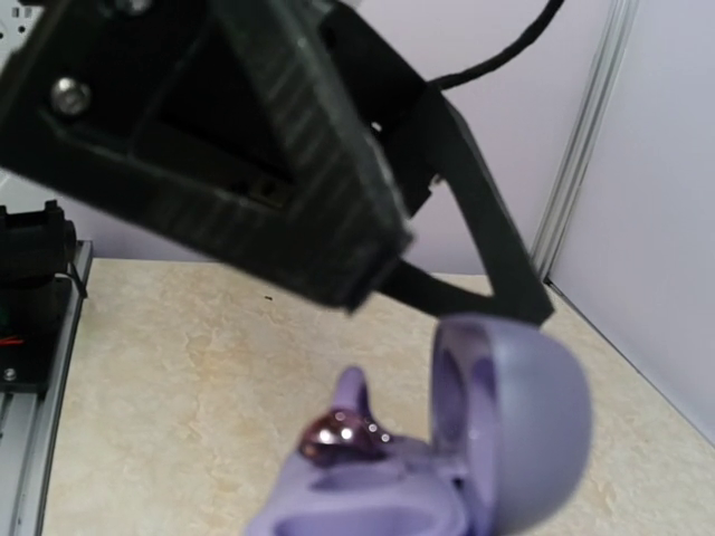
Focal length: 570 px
Looking through the camera, the point at (547, 93) is about 84.7cm away.
The actual distance between the point at (587, 122) and the point at (628, 107) is close to 7.7cm.
The camera sees the point at (587, 122) at a depth of 87.3cm.
